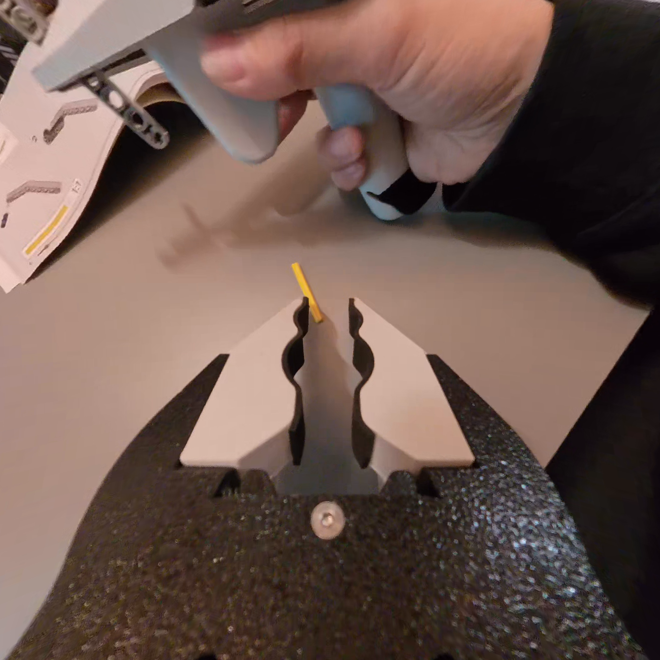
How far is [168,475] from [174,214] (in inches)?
7.10

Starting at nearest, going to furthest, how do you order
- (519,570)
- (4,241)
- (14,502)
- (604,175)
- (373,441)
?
(519,570), (373,441), (604,175), (14,502), (4,241)

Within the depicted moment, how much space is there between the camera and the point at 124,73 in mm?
165

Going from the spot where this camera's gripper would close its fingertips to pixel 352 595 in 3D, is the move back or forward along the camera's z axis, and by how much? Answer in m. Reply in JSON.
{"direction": "back", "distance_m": 0.111}

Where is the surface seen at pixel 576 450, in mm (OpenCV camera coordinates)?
(121, 59, 135)

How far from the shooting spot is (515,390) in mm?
145

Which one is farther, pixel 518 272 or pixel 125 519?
pixel 518 272

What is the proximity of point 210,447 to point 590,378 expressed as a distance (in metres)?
0.181

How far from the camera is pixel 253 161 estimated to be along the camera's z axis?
0.119m

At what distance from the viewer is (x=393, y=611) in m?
0.040

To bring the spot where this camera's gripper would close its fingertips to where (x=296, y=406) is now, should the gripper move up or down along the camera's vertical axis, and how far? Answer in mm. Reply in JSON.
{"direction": "down", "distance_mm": 36}

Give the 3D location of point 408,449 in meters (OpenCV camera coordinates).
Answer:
(0.019, 0.028, 0.066)

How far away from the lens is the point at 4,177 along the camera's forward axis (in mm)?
194

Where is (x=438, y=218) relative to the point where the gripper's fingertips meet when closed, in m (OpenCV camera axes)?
(0.069, -0.056, 0.023)

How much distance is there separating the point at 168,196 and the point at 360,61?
0.512 feet

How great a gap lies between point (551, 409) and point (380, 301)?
10.3 centimetres

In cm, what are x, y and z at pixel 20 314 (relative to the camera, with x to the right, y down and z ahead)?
(-19.2, -1.0, 17.2)

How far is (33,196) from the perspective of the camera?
187 millimetres

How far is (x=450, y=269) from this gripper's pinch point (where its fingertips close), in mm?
76

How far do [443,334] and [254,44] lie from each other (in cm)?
14.4

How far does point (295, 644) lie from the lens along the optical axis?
38 mm

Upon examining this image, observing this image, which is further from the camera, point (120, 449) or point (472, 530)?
point (120, 449)

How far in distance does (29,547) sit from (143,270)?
0.504 feet

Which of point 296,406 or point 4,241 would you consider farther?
point 4,241

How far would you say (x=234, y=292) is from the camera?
169 mm

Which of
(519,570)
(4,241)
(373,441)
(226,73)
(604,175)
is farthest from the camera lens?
(4,241)

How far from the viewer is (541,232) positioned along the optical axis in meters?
0.171
